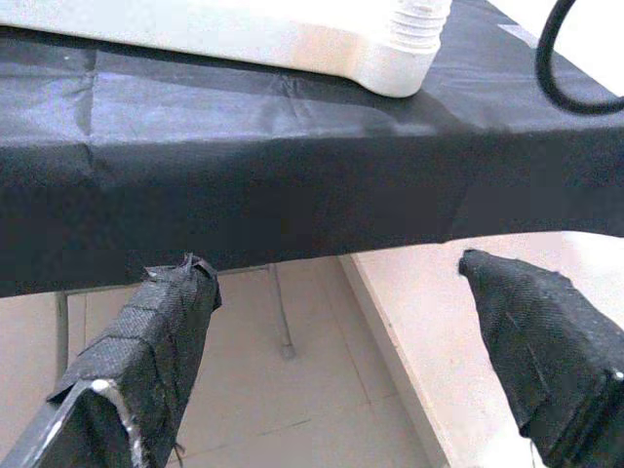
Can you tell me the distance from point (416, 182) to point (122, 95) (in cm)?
19.2

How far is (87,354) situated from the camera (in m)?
0.06

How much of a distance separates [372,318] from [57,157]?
77.8cm

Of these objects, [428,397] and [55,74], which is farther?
[428,397]

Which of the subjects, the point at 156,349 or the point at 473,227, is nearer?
the point at 156,349

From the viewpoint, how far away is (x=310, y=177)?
0.24 meters

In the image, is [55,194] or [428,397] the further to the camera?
[428,397]

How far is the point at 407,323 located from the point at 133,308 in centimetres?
78.9

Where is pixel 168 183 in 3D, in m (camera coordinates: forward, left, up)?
(0.218, 0.081, 0.028)

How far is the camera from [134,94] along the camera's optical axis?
227 millimetres

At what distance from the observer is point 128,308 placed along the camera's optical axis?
0.237 ft

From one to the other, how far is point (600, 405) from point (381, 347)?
853 millimetres

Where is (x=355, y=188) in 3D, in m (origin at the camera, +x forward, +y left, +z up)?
(0.260, -0.027, 0.029)

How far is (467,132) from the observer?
26.5 centimetres

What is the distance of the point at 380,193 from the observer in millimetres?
269

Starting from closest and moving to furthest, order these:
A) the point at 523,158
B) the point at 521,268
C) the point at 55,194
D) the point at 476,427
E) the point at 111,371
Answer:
the point at 111,371 < the point at 521,268 < the point at 55,194 < the point at 523,158 < the point at 476,427

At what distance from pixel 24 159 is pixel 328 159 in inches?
6.22

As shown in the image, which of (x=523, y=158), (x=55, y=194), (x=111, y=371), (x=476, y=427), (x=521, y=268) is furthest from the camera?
(x=476, y=427)

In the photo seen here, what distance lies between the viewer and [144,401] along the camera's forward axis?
0.217 feet

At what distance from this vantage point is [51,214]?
213 millimetres

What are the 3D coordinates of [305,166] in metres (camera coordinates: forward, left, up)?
(0.238, 0.005, 0.040)

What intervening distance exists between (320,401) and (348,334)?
15.4 centimetres

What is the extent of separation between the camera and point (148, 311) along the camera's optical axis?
0.236 ft
